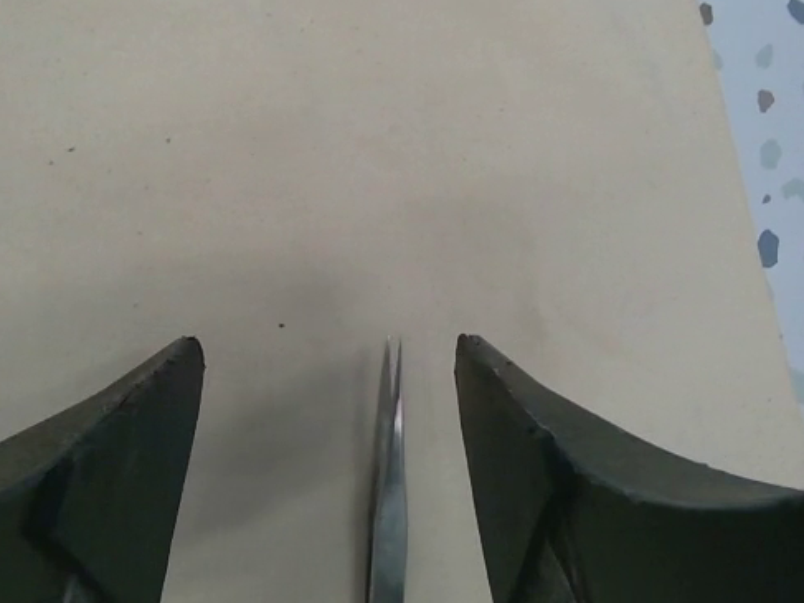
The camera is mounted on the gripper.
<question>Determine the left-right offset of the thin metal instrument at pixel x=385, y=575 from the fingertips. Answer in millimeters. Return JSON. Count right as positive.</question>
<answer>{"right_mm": 14}</answer>
